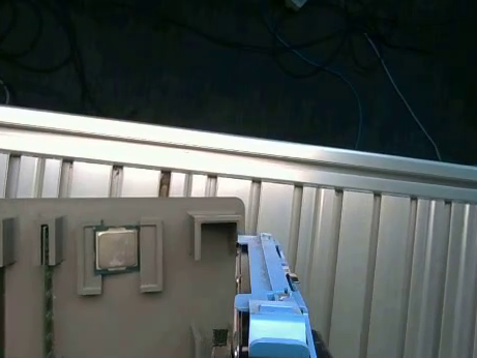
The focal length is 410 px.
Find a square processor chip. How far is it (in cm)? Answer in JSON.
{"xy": [114, 250], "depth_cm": 32.4}
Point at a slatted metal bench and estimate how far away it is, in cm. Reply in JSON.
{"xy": [417, 275], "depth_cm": 40.0}
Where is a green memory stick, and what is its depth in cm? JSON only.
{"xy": [48, 292], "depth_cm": 31.9}
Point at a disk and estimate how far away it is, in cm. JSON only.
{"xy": [266, 281], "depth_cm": 15.9}
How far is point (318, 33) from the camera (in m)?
1.27
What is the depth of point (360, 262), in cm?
38.8
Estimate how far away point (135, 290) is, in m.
0.33
